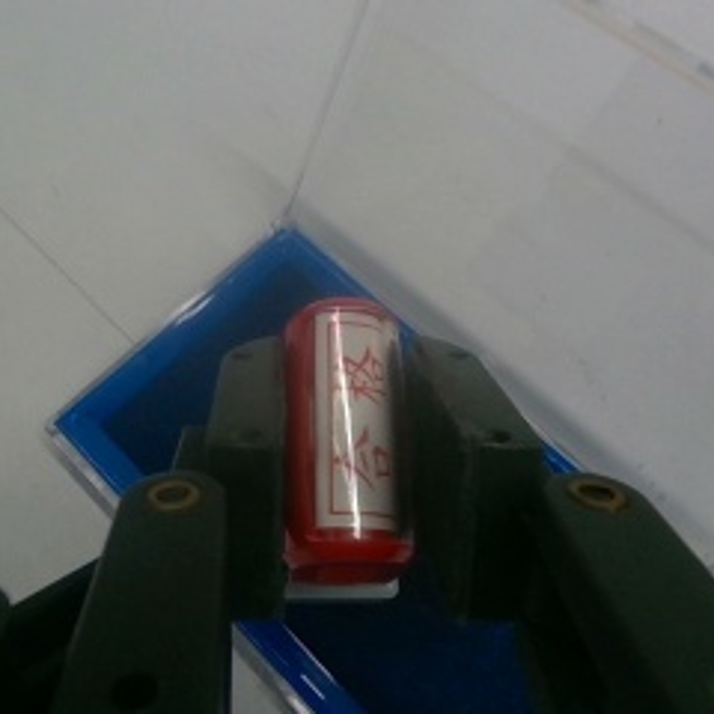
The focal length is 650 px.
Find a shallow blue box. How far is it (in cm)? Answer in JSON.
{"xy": [355, 655], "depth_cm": 14.2}
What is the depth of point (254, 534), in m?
0.076
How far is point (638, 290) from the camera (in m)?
0.193
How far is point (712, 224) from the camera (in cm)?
20.3
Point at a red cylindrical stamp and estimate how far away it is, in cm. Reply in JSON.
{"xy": [343, 352], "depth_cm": 9.4}
